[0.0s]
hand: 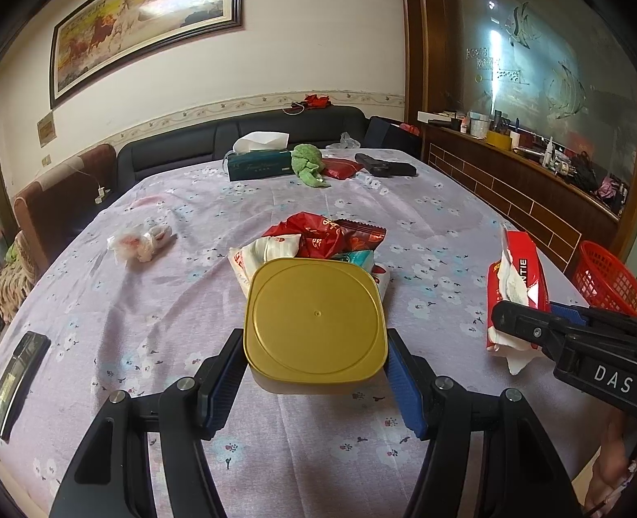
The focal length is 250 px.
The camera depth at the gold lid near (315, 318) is 10.8 cm.
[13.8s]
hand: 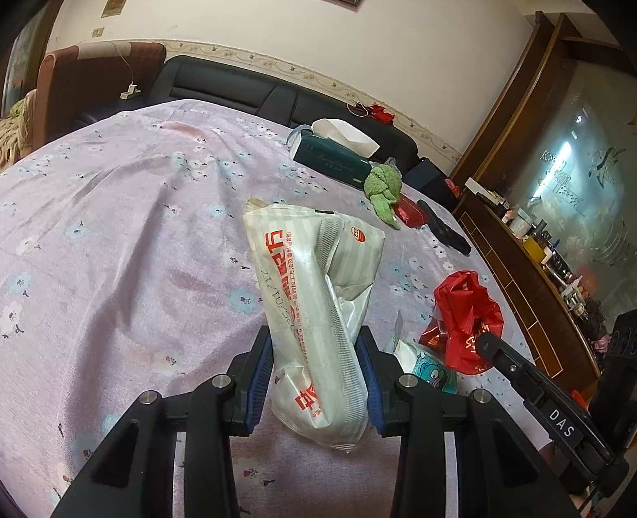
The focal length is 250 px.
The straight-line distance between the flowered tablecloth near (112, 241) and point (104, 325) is 8.0 cm.
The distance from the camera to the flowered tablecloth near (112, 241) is 14.9 cm.
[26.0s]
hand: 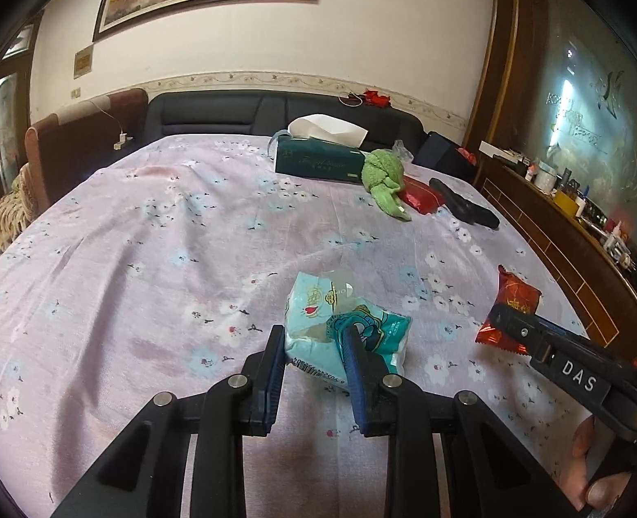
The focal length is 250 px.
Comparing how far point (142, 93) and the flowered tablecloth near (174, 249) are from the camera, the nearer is the flowered tablecloth near (174, 249).
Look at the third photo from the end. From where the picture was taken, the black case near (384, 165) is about 54.3 cm away.
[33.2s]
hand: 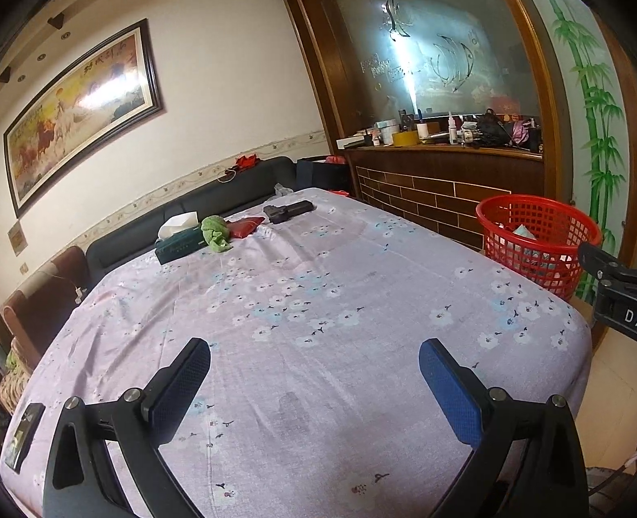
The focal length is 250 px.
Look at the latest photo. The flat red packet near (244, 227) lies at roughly 60.0 cm from the camera.
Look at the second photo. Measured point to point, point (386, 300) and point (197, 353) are 19.0 cm apart.
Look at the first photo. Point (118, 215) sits 43.1 cm from the camera.
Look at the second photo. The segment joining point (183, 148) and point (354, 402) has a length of 37.5 cm.
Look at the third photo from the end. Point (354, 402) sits 8.1 cm from the camera.
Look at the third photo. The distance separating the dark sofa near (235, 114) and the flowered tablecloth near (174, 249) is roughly 134.8 cm.
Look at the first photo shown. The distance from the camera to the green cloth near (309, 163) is 49.9 cm.
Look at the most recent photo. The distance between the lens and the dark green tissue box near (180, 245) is 57.6 cm.
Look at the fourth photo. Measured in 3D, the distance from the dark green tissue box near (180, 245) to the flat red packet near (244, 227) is 17.9 cm.
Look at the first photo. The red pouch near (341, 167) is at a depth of 52.9 cm.
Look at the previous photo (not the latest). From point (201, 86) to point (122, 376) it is 185.2 cm.
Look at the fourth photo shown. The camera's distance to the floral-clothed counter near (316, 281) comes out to 33.0 cm.
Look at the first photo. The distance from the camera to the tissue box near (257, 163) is 51.1 cm.
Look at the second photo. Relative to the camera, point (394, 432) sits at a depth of 6.0 cm.
